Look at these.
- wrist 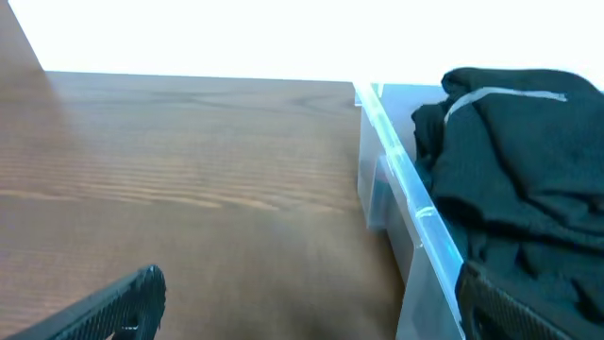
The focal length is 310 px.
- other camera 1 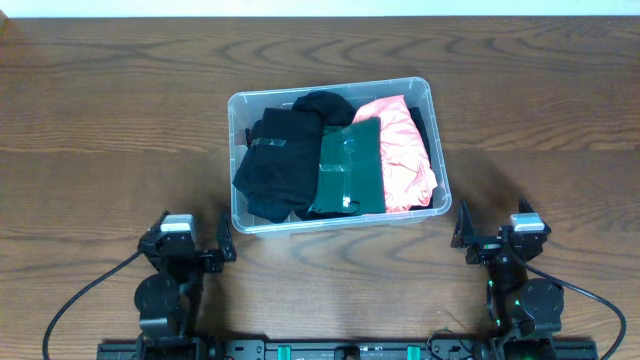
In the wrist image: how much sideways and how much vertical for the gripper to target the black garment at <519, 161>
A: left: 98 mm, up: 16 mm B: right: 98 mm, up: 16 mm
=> B
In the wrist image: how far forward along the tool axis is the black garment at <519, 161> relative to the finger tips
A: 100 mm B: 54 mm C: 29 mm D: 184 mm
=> B
